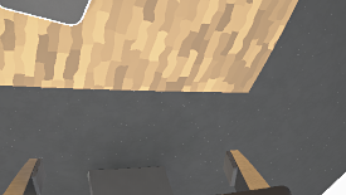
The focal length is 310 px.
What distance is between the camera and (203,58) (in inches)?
12.70

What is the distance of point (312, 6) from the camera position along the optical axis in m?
1.592

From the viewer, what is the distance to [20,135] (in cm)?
156.8

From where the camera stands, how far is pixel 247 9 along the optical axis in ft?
0.967

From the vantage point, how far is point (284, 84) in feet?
6.625
